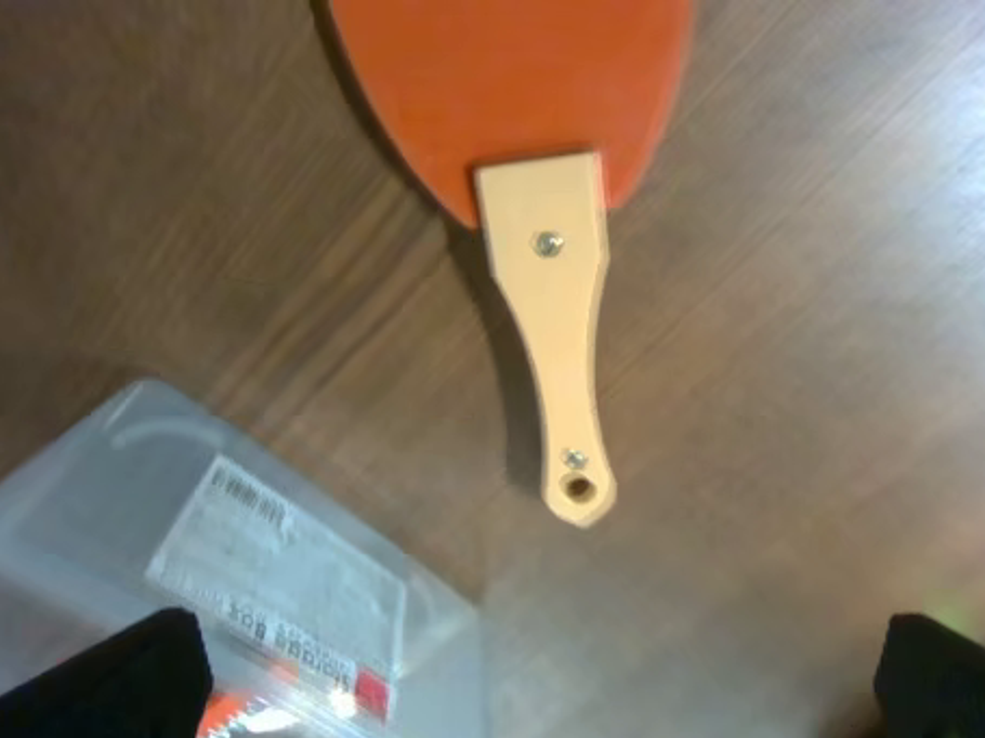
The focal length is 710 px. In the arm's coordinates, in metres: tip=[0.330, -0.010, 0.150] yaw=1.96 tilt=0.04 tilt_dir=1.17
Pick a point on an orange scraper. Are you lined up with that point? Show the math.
Orange scraper: pixel (520, 87)
Spot straight below the gripper: (524, 304)
Error right in the image: about -0.001 m
Error up in the image: about 0.062 m
Image right, in the arm's axes = (cos(yaw), sin(yaw)) = (cos(1.96), sin(1.96)) = (-0.379, 0.925)
Image up, in the arm's axes = (-sin(yaw), cos(yaw)) = (-0.925, -0.379)
Move = error right * image right + error up * image up = -0.001 * (-0.379, 0.925) + 0.062 * (-0.925, -0.379) = (-0.057, -0.024) m
Target = tip + move = (0.330, -0.010) + (-0.057, -0.024) = (0.273, -0.034) m
Distance to move = sqrt((-0.057)^2 + (-0.024)^2) = 0.062 m
Lined up (within 0.02 m)? 0.062 >= 0.02, so no
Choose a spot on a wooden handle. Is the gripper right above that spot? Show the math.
Wooden handle: pixel (537, 193)
Spot straight below the gripper: (524, 304)
Error right in the image: about 0.004 m
Error up in the image: about 0.034 m
Image right, in the arm's axes = (cos(yaw), sin(yaw)) = (cos(1.96), sin(1.96)) = (-0.379, 0.925)
Image up, in the arm's axes = (-sin(yaw), cos(yaw)) = (-0.925, -0.379)
Move = error right * image right + error up * image up = 0.004 * (-0.379, 0.925) + 0.034 * (-0.925, -0.379) = (-0.033, -0.009) m
Target = tip + move = (0.330, -0.010) + (-0.033, -0.009) = (0.297, -0.019) m
Distance to move = sqrt((-0.033)^2 + (-0.009)^2) = 0.034 m
Lined up (within 0.02 m)? 0.034 >= 0.02, so no
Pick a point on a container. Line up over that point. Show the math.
Container: pixel (154, 516)
Spot straight below the gripper: (524, 304)
Error right in the image: about -0.102 m
Error up in the image: about -0.043 m
Image right, in the arm's axes = (cos(yaw), sin(yaw)) = (cos(1.96), sin(1.96)) = (-0.379, 0.925)
Image up, in the arm's axes = (-sin(yaw), cos(yaw)) = (-0.925, -0.379)
Move = error right * image right + error up * image up = -0.102 * (-0.379, 0.925) + (-0.043) * (-0.925, -0.379) = (0.078, -0.078) m
Target = tip + move = (0.330, -0.010) + (0.078, -0.078) = (0.408, -0.088) m
Distance to move = sqrt(0.078^2 + (-0.078)^2) = 0.110 m
Lined up before moving (within 0.02 m)? 0.110 >= 0.02, so no
